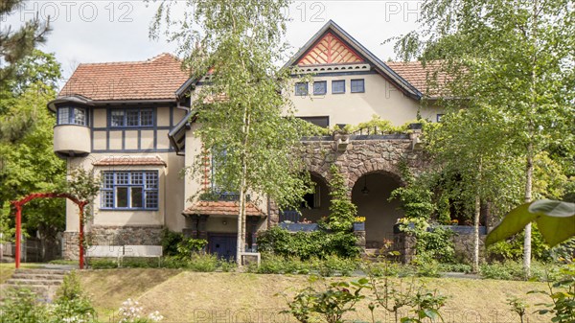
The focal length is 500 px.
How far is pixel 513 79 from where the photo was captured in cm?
1255

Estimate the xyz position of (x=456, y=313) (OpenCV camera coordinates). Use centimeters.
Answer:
(375, 338, 1108)

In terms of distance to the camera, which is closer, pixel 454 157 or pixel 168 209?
pixel 454 157

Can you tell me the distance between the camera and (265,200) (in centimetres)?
1822

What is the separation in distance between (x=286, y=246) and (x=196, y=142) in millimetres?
5394

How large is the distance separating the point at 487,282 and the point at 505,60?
564 cm

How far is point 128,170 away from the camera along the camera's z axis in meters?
20.5

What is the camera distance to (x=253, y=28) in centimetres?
1531

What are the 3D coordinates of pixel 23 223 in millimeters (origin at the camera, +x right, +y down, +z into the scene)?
(-13452, 3174, 25438)

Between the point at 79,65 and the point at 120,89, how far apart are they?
3.67m

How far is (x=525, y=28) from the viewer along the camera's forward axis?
1312cm

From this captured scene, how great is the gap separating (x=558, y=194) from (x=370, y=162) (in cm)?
637

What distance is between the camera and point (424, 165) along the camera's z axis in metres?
17.7

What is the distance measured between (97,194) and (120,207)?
277 cm

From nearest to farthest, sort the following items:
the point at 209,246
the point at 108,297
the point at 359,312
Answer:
1. the point at 359,312
2. the point at 108,297
3. the point at 209,246

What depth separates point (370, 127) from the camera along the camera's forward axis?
18234 millimetres

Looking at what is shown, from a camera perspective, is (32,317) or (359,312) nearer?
(32,317)

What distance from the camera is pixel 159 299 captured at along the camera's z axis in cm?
1206

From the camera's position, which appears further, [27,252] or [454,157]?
[27,252]

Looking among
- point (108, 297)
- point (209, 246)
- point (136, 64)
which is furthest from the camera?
point (136, 64)

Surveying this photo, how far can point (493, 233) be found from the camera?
1.03m

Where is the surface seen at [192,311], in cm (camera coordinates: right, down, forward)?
(-217, 342, 1135)

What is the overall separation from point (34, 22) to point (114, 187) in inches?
433
